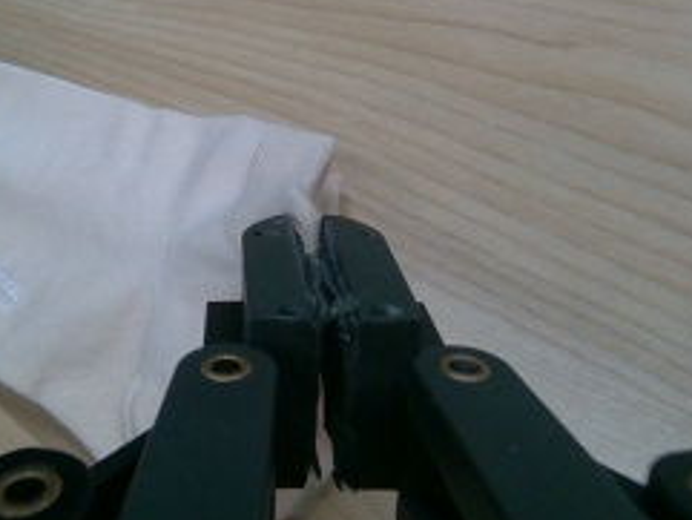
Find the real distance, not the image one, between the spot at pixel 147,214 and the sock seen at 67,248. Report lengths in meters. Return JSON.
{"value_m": 0.024}
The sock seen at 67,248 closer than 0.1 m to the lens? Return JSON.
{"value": false}
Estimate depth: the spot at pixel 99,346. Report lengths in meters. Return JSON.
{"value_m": 0.142}
